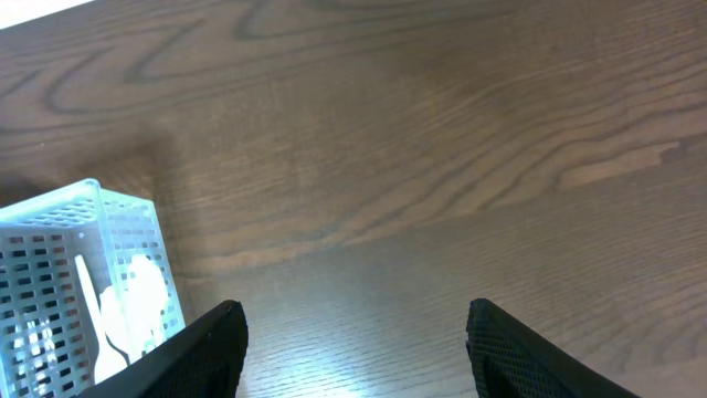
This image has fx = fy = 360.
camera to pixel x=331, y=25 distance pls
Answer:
The distance from the camera to pixel x=331, y=25 is 15 inches.
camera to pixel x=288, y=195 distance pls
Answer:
The distance from the camera to pixel x=288, y=195 is 15 inches.
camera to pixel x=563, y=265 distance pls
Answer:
The distance from the camera to pixel x=563, y=265 is 14 inches.
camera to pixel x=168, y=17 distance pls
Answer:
The distance from the camera to pixel x=168, y=17 is 16 inches.
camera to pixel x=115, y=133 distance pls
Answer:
The distance from the camera to pixel x=115, y=133 is 16 inches.
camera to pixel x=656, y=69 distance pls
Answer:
The distance from the camera to pixel x=656, y=69 is 14 inches.
